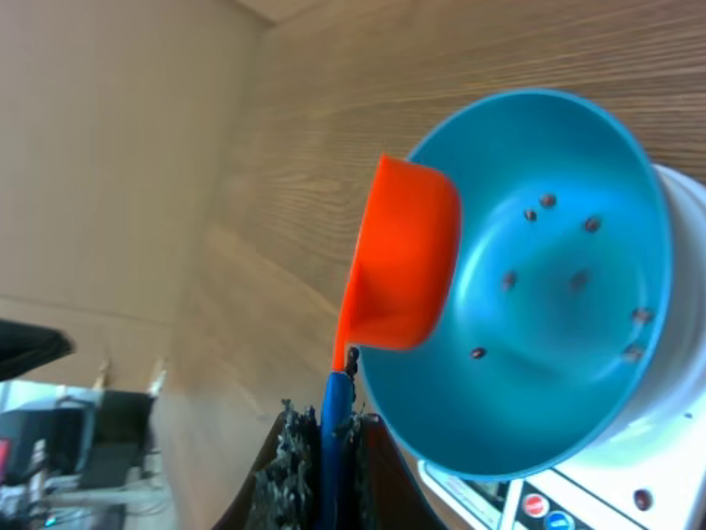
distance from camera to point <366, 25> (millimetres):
560
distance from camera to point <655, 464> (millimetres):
205
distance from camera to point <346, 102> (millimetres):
563
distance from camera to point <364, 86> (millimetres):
534
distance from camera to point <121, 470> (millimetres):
3237
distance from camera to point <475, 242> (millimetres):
285
